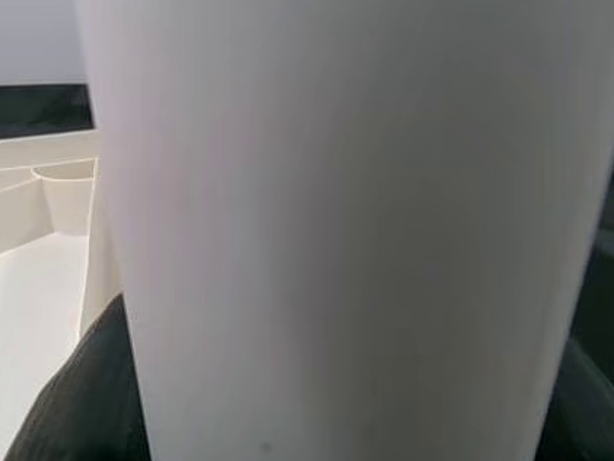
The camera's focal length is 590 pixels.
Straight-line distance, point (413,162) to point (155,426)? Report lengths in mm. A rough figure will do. Best guess: 37 mm.
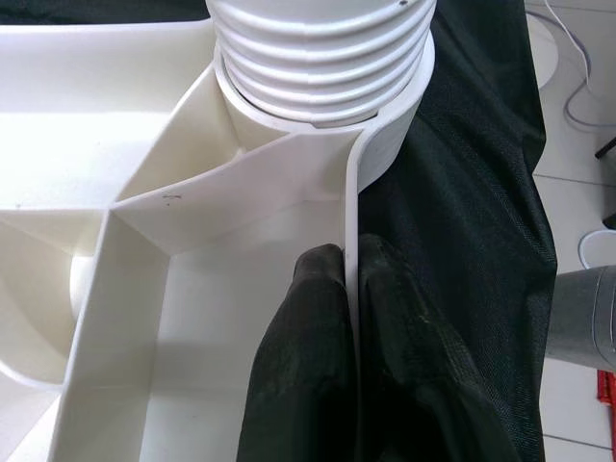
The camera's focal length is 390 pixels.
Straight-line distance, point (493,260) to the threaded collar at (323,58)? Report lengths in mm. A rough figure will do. Best guess: 88 mm.
